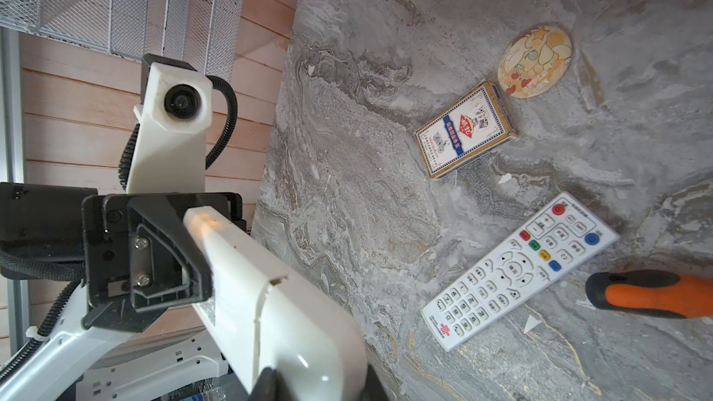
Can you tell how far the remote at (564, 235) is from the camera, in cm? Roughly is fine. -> 25 centimeters.
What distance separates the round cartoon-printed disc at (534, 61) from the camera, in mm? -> 273 millimeters.
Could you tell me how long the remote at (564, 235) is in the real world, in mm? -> 178 millimeters.
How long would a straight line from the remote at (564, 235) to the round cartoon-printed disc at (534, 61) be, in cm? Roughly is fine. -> 15 centimeters.
